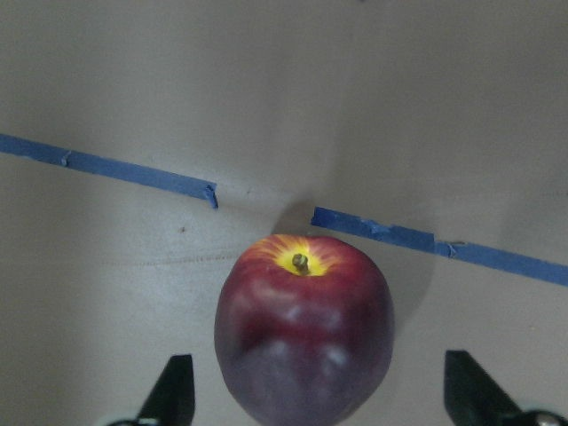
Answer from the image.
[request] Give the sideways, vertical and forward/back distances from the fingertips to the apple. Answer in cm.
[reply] left 0.5 centimetres / up 1.8 centimetres / back 0.7 centimetres
